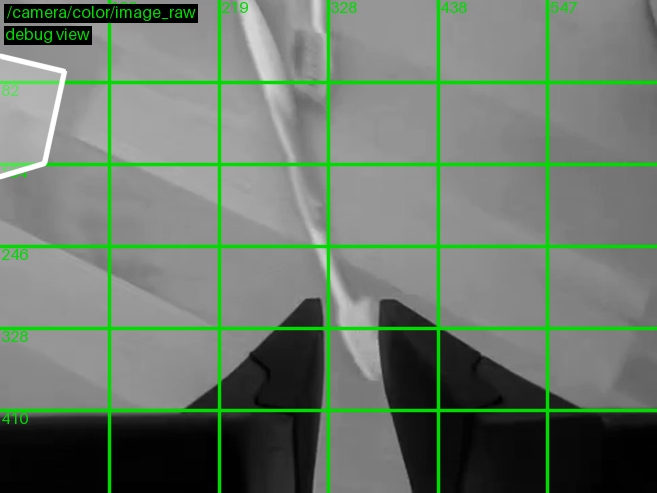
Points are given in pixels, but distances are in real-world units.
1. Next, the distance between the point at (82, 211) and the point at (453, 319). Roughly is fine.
~17 cm.
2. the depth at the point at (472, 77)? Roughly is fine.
~20 cm.
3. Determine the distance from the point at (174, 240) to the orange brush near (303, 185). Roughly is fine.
~6 cm.
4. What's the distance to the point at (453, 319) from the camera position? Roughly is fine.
~19 cm.
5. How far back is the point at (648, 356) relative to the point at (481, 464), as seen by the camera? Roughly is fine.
~13 cm.
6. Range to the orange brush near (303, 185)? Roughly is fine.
~19 cm.
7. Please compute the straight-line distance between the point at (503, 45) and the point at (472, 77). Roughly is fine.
~2 cm.
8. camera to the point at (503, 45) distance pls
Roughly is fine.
~20 cm.
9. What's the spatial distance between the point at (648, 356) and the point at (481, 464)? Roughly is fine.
~18 cm.
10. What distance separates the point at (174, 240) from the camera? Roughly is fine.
~19 cm.
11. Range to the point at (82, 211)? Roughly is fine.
~19 cm.
